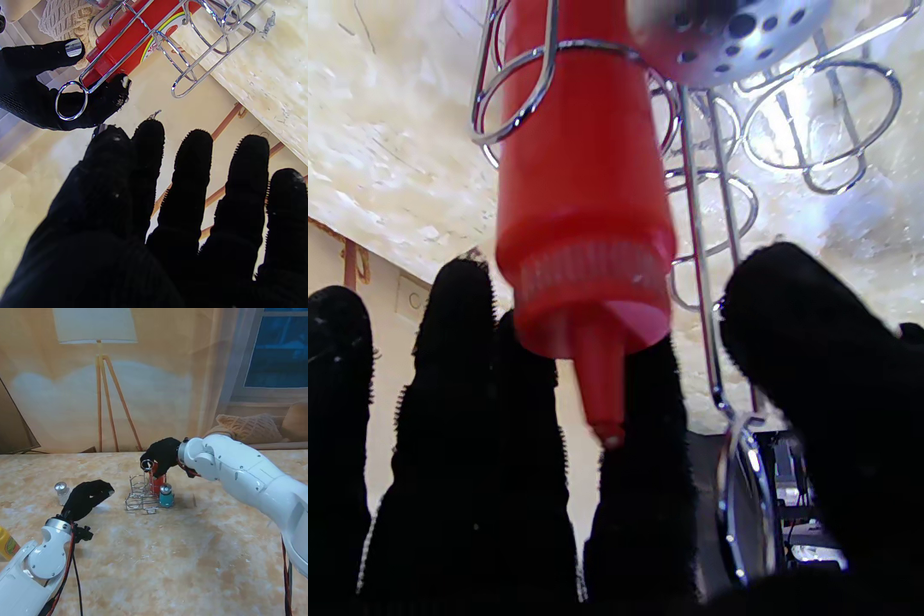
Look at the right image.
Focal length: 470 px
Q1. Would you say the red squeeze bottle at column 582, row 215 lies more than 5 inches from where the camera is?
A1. no

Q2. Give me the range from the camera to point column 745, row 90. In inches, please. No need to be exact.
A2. 9 inches

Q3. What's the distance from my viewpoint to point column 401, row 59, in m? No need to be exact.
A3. 0.19 metres

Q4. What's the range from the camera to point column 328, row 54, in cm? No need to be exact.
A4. 19 centimetres

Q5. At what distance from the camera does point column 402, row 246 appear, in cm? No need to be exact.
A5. 33 centimetres

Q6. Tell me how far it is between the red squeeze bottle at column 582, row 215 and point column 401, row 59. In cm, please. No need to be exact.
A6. 16 centimetres

